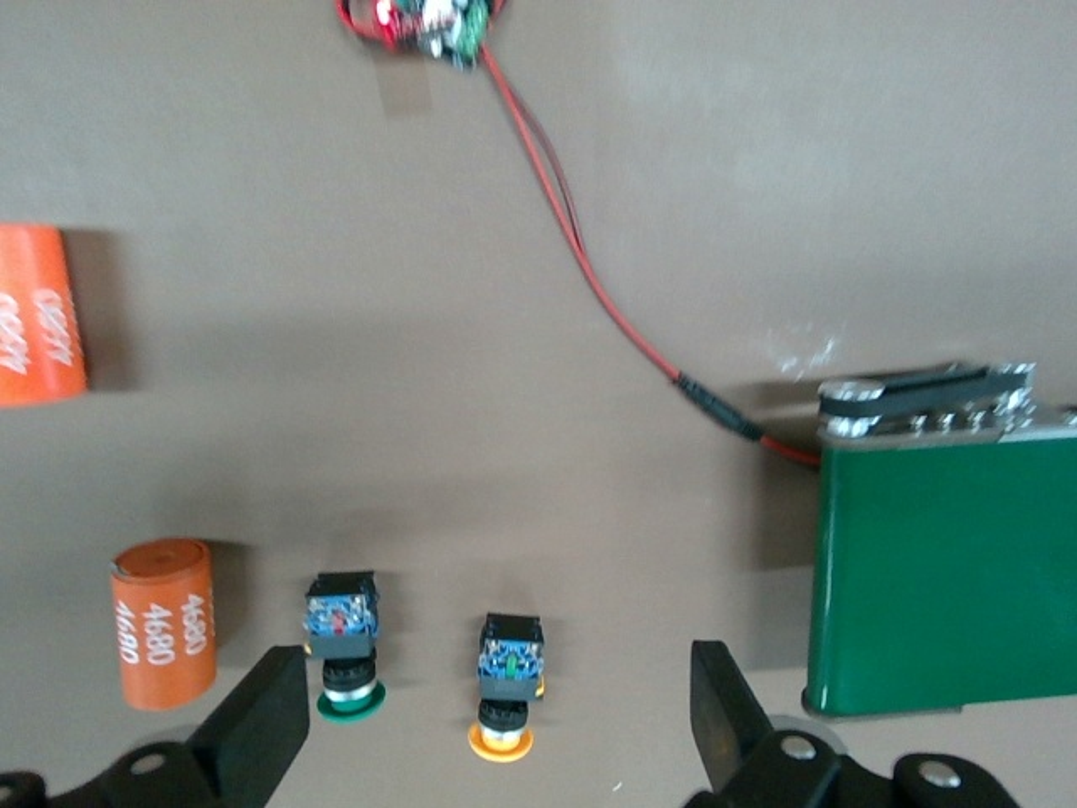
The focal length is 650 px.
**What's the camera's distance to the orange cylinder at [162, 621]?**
~333 millimetres.

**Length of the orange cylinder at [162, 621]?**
~89 millimetres.

